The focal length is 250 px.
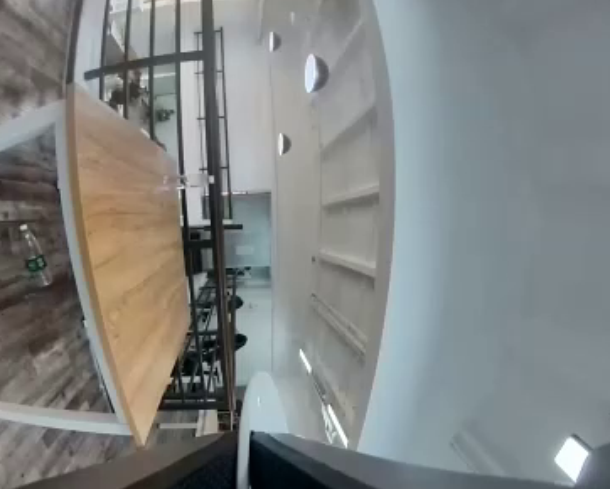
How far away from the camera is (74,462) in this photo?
0.716 metres

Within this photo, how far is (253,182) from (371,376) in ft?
16.037

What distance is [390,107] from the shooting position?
1.589 metres

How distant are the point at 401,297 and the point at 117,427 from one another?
1703mm

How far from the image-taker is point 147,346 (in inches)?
24.14

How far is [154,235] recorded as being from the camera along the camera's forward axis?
0.788 m

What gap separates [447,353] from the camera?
186.1 centimetres

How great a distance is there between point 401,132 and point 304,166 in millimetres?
4065

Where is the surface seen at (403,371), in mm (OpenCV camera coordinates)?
(788, 921, 1770)

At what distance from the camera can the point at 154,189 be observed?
81.8 centimetres

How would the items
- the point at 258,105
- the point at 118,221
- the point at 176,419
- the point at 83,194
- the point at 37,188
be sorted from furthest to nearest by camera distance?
the point at 258,105
the point at 176,419
the point at 37,188
the point at 118,221
the point at 83,194

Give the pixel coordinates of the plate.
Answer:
[262, 410]

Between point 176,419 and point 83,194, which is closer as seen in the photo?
point 83,194

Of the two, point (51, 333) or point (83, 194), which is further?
point (51, 333)

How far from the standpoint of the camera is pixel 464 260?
71.08 inches

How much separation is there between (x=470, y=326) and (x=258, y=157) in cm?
489.4

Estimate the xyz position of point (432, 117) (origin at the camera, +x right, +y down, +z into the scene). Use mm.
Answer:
(851, -859, 1659)

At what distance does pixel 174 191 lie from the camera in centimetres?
110.8
